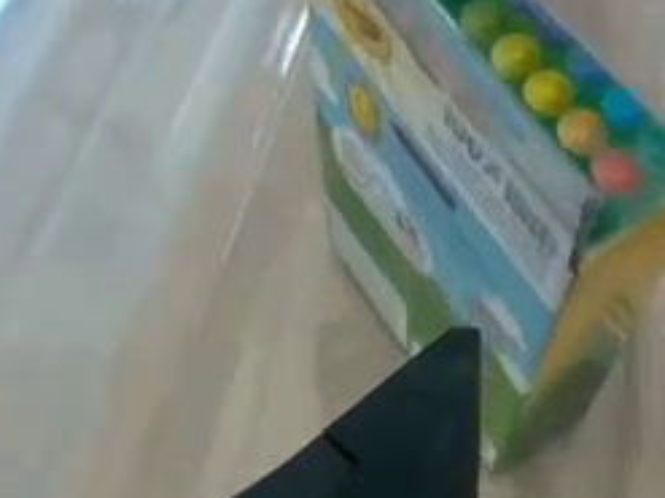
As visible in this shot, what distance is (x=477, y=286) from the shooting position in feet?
0.489

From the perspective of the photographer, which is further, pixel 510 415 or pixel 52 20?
pixel 52 20

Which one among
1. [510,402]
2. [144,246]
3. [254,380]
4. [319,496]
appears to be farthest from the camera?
[144,246]

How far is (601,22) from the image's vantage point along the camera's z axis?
10.39 inches

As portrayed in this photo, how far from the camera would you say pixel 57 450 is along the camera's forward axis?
0.216m

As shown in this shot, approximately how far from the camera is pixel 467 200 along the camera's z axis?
0.463 ft

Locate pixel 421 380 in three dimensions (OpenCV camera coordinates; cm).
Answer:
(0.9, 1.3, 9.0)

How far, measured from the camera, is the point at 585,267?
0.118m

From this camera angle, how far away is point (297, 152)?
25.1cm

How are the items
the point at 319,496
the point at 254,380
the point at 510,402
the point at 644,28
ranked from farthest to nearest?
the point at 644,28, the point at 254,380, the point at 510,402, the point at 319,496

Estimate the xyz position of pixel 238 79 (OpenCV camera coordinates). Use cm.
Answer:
(-2.6, -5.0, 26.5)

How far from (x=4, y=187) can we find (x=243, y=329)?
3.14 inches

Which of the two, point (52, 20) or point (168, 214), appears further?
point (52, 20)

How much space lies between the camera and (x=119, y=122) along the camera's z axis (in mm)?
261

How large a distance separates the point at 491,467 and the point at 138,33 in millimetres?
169

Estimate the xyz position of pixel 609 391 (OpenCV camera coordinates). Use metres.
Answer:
(0.068, 0.035, 0.207)

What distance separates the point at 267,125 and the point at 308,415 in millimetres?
87

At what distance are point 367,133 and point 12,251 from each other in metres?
0.117

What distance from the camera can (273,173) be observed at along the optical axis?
0.814 feet

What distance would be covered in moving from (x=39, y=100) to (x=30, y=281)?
59 mm

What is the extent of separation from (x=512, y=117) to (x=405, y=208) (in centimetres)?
4.8

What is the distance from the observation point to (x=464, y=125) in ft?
0.440

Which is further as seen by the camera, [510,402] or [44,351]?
[44,351]
